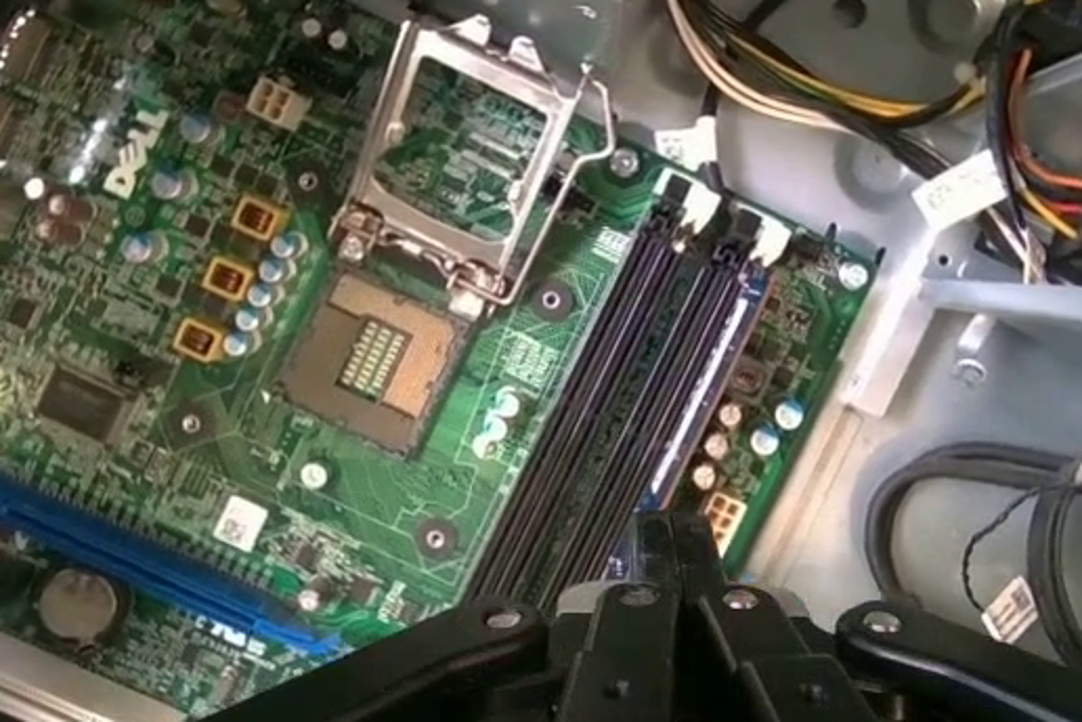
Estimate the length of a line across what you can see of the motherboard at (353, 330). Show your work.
True size ≈ 20.3 cm
Opposite edges: (174, 708), (490, 43)
Size in pixels = √((490 − 174)² + (708 − 43)²) = 736 px
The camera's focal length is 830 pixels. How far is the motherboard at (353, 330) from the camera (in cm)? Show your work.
Distance from the camera = focal length × true size ÷ size in pixels = 830 × 20.3 ÷ 736 = 22.9 cm
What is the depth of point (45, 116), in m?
0.224
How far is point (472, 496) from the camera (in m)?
0.233
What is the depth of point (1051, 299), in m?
0.170
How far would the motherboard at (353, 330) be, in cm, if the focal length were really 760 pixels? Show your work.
Distance from the camera = focal length × true size ÷ size in pixels = 760 × 20.3 ÷ 736 = 21.0 cm
